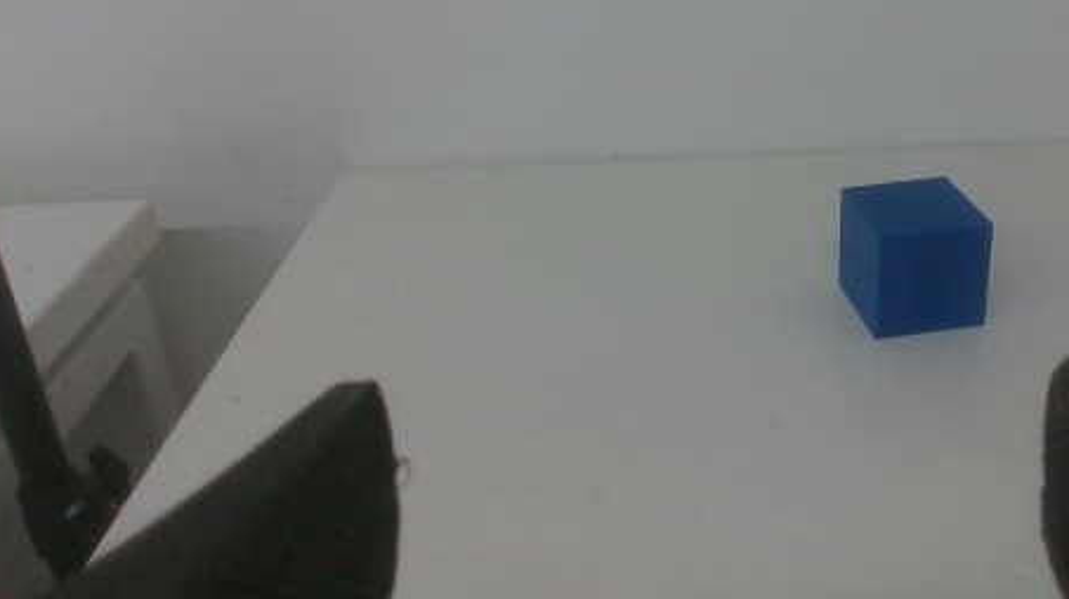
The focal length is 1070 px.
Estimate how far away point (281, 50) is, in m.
0.62
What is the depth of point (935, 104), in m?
0.64
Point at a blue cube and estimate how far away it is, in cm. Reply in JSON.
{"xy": [916, 255], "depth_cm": 44.9}
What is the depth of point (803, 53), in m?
0.62
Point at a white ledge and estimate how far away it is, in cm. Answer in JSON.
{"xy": [46, 260], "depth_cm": 55.9}
